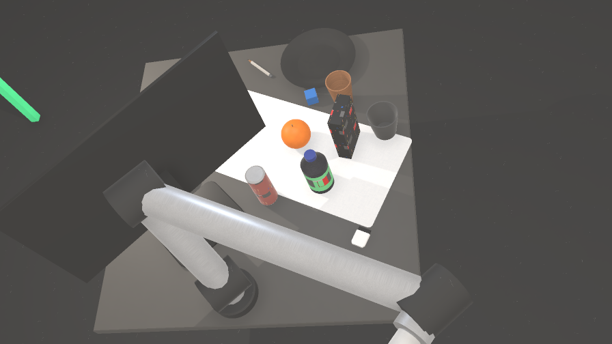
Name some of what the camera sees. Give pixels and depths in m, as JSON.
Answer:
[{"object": "bottle", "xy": [317, 171], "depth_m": 1.513}, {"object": "cup", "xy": [339, 83], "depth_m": 1.701}, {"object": "plug", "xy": [360, 237], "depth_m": 1.513}, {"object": "block", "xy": [311, 96], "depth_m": 1.732}]

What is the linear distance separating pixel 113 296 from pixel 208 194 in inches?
14.49

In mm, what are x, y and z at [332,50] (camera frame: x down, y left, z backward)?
(-370, -82, -1834)

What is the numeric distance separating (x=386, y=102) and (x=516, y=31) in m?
1.157

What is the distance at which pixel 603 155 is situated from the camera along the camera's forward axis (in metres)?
2.130

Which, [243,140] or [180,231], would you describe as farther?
[243,140]

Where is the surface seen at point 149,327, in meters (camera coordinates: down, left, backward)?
(0.398, 0.400, -1.531)

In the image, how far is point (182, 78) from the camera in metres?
1.276

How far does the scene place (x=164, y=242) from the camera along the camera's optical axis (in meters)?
1.265

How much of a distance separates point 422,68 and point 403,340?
1671 mm

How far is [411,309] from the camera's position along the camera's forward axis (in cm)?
101.2

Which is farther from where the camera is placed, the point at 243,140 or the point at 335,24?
the point at 335,24

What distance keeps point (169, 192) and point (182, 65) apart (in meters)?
0.279

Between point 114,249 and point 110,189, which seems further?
point 114,249

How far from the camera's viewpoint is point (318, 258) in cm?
107.2

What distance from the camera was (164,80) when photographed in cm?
124.8

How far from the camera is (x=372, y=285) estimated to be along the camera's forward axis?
1.047 meters

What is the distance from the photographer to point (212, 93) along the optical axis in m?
1.366
